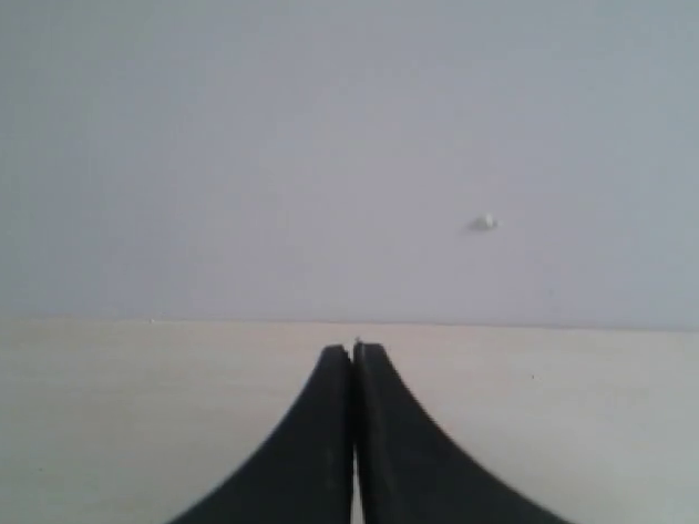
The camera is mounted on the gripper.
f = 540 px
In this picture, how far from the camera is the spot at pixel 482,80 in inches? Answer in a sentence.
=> It's 16.8 inches away.
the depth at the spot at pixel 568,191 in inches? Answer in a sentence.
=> I'd say 19.5 inches.
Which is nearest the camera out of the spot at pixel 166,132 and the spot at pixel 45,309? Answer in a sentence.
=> The spot at pixel 166,132 is closer.
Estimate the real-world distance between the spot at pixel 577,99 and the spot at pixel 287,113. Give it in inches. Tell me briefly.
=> Roughly 9.2 inches in a straight line.
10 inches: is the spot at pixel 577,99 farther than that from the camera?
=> Yes
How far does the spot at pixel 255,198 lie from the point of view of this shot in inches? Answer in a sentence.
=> The depth is 19.3 inches.
